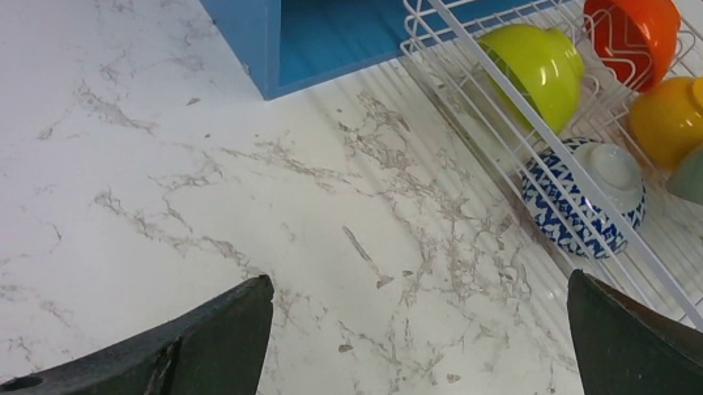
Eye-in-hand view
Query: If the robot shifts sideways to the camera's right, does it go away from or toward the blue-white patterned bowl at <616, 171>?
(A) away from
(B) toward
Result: (B)
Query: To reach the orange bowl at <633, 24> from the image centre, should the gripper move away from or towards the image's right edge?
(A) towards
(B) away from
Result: (A)
